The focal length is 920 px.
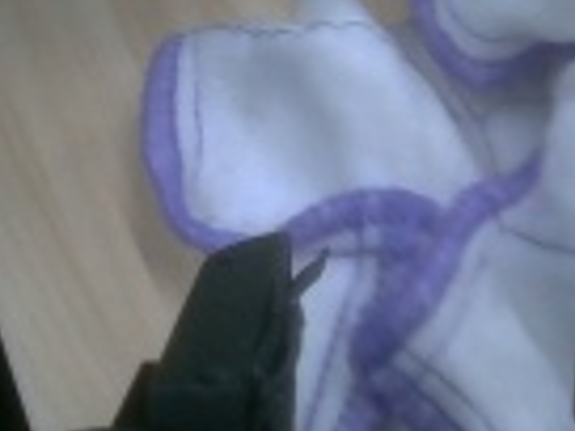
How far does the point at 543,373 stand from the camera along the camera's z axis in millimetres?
133

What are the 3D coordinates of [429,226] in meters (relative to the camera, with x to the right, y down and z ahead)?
(0.023, 0.002, 0.147)

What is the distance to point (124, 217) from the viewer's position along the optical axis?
17.7cm

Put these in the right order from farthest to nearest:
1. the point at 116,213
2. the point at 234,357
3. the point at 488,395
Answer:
the point at 116,213 > the point at 488,395 > the point at 234,357

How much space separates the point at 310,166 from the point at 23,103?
0.233 ft

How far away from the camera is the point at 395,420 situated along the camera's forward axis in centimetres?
13.9

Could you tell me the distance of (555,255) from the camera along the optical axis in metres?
0.135

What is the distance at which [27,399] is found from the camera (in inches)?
6.16

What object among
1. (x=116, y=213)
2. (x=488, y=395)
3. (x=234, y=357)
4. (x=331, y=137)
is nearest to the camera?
(x=234, y=357)

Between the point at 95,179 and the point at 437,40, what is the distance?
0.071 meters

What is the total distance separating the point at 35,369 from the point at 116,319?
0.052ft

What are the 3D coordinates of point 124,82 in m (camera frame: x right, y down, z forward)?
(-0.034, -0.028, 0.197)

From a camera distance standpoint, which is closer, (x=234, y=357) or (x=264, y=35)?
(x=234, y=357)

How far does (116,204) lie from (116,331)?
2.8 centimetres

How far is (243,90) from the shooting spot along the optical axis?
166mm

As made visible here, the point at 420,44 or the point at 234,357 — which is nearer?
the point at 234,357

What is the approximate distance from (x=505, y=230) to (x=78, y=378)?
76 millimetres

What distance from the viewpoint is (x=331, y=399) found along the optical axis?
14.3 cm

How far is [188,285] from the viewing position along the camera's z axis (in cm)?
16.7

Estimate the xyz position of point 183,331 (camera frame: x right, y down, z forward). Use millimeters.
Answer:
(-9, 10, 80)

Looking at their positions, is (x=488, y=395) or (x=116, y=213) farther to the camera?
(x=116, y=213)

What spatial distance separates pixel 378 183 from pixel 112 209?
5.5 centimetres

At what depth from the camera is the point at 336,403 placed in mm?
142
